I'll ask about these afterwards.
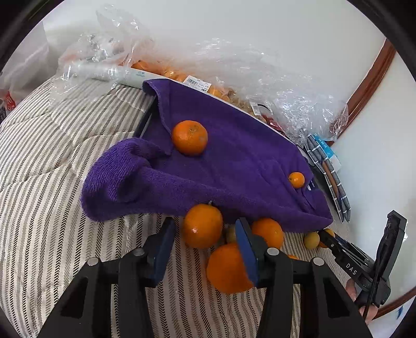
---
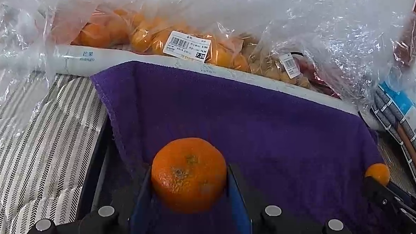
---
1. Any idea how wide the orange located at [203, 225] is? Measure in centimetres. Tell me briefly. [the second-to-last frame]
3.2 cm wide.
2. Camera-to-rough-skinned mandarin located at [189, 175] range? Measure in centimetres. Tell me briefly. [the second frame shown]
Looks like 9.9 cm.
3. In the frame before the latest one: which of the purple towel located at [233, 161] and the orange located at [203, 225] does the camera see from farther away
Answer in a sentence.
The purple towel sits farther back.
